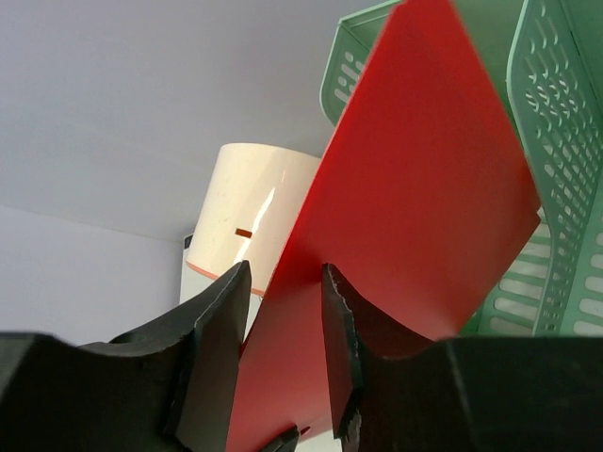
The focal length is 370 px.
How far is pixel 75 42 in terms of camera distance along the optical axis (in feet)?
1.46

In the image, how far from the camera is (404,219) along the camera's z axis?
18.5 centimetres

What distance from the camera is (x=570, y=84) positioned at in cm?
28.4

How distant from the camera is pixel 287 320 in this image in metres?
0.15

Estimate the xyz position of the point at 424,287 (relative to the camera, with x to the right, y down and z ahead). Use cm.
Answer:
(7.8, 3.6, 23.4)

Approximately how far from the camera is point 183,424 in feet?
0.23

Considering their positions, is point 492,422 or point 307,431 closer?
point 492,422

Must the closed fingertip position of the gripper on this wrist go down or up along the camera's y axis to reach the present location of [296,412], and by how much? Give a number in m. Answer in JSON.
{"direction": "down", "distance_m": 0.084}

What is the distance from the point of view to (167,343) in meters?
0.07

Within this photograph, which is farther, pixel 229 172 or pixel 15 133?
pixel 15 133

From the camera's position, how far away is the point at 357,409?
0.07 m

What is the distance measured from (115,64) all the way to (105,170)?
29.1 cm

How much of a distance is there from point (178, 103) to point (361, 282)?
0.48 meters

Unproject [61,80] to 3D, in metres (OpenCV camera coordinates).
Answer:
(-0.328, -0.207, 0.499)

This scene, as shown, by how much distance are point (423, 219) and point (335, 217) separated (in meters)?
0.07

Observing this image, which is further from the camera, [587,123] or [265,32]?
[265,32]

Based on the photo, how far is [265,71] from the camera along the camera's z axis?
1.630ft

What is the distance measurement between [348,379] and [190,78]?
518 mm

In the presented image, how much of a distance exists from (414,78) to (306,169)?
27.8cm

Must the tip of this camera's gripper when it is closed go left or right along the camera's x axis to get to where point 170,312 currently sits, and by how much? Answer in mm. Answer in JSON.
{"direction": "left", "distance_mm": 27}

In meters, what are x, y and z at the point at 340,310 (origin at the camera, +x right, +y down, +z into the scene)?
(0.010, 0.020, 0.096)

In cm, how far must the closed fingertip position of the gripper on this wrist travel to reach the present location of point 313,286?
1.5

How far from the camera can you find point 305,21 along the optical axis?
42.7 centimetres

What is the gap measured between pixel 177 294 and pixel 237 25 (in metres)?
0.79

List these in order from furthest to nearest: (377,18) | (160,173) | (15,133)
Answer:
(160,173)
(15,133)
(377,18)

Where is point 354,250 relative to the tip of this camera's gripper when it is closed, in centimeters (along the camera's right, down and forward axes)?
(3.0, -0.8, 1.7)

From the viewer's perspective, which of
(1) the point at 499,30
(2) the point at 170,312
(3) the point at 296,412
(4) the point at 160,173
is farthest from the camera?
(4) the point at 160,173
